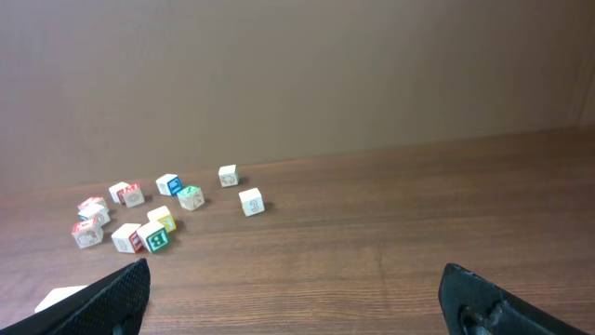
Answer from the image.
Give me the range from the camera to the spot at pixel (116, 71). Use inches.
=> approx. 22.8 in
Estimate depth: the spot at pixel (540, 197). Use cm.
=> approx. 41.5 cm
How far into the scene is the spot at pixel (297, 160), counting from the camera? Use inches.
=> approx. 25.1 in
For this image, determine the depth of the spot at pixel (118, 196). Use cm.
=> approx. 56.4 cm
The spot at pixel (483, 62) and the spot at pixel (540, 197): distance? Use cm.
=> approx. 27.6 cm
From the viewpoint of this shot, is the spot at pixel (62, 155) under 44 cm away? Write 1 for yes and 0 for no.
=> 0
